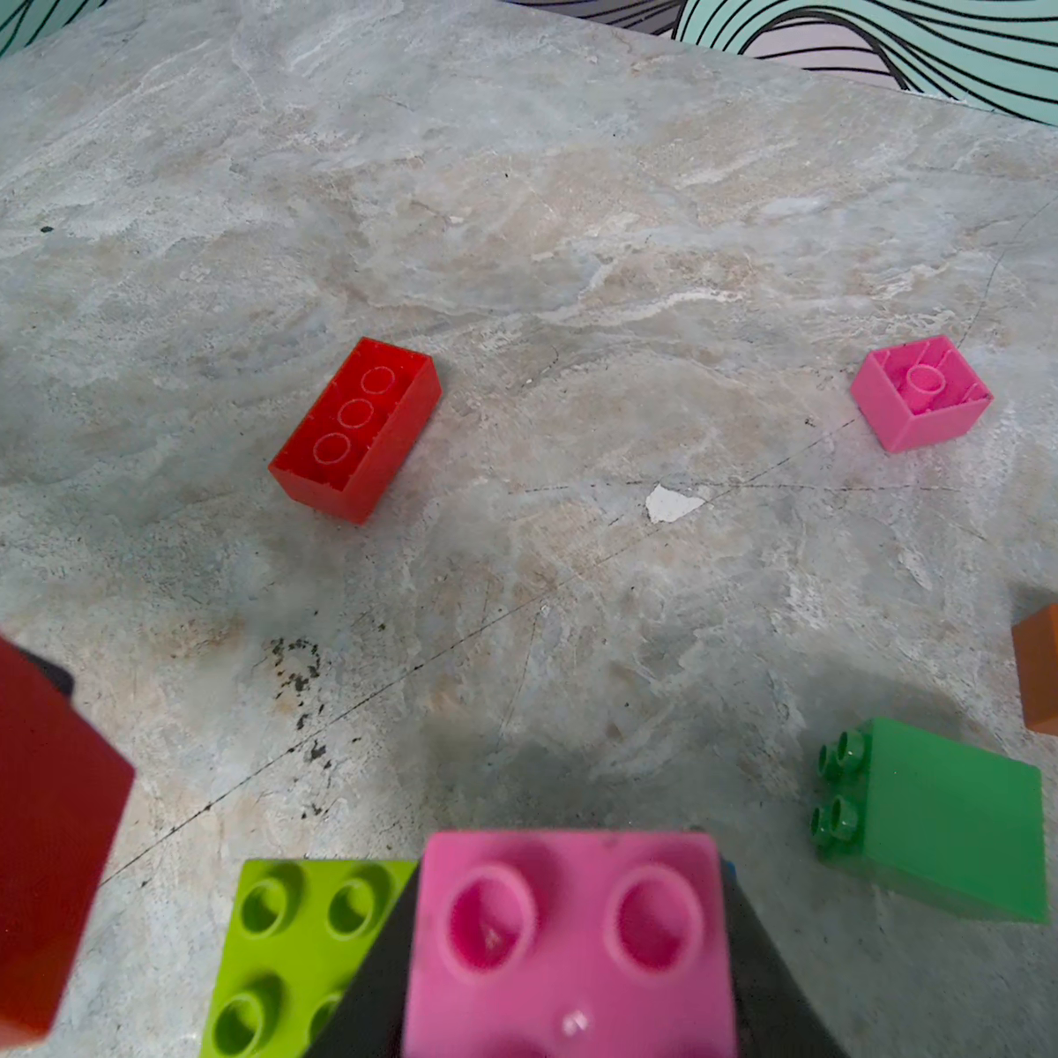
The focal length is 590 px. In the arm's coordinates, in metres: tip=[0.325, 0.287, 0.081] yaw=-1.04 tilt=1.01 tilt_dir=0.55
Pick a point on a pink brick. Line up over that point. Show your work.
Pink brick: at (568, 942)
Spot straight below the gripper: (561, 862)
Offset right in the image ~ 0.002 m
Offset up in the image ~ -0.009 m
Image right, in the arm's axes = (cos(yaw), sin(yaw)) = (cos(-1.04), sin(-1.04)) = (0.506, -0.862)
Image up, in the arm's axes = (-sin(yaw), cos(yaw)) = (0.862, 0.506)
Move = offset right * image right + offset up * image up = 0.002 * (0.506, -0.862) + (-0.009) * (0.862, 0.506) = (-0.007, -0.006) m
New position = tip + move = (0.325, 0.287) + (-0.007, -0.006) = (0.318, 0.281) m
Length of the move = sqrt((-0.007)**2 + (-0.006)**2) = 0.009 m
Lined up to begin with (within 0.02 m)? 0.009 < 0.02, so yes
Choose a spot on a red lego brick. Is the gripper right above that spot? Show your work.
Red lego brick: at (339, 460)
Spot straight below the gripper: (561, 862)
Offset right in the image ~ -0.079 m
Offset up in the image ~ 0.118 m
Image right, in the arm's axes = (cos(yaw), sin(yaw)) = (cos(-1.04), sin(-1.04)) = (0.506, -0.862)
Image up, in the arm's axes = (-sin(yaw), cos(yaw)) = (0.862, 0.506)
Move = offset right * image right + offset up * image up = -0.079 * (0.506, -0.862) + 0.118 * (0.862, 0.506) = (0.062, 0.128) m
New position = tip + move = (0.325, 0.287) + (0.062, 0.128) = (0.387, 0.415) m
Length of the move = sqrt(0.062**2 + 0.128**2) = 0.142 m
Lined up (within 0.02 m)? 0.142 >= 0.02, so no
